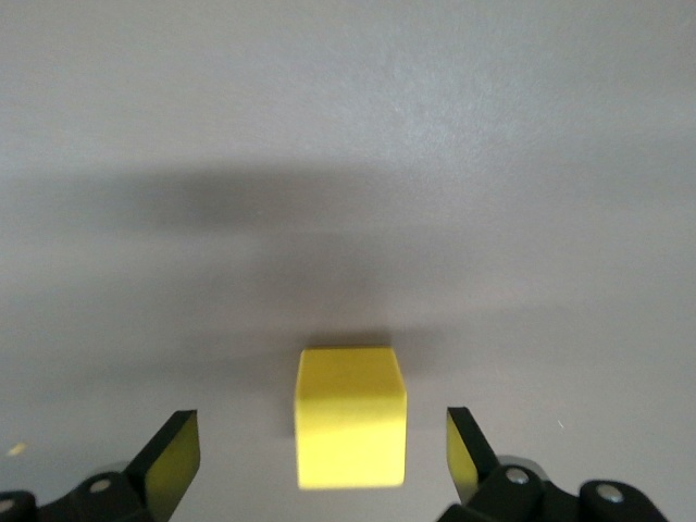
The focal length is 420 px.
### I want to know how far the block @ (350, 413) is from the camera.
Approximately 18.2cm.

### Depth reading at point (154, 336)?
Approximately 22.1cm.

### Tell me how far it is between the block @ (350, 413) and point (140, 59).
Approximately 18.3cm.

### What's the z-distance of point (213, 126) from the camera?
Approximately 19.6cm.

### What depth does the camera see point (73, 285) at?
Approximately 21.2cm.

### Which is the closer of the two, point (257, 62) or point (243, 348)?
Point (257, 62).

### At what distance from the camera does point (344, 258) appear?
Approximately 21.5cm.

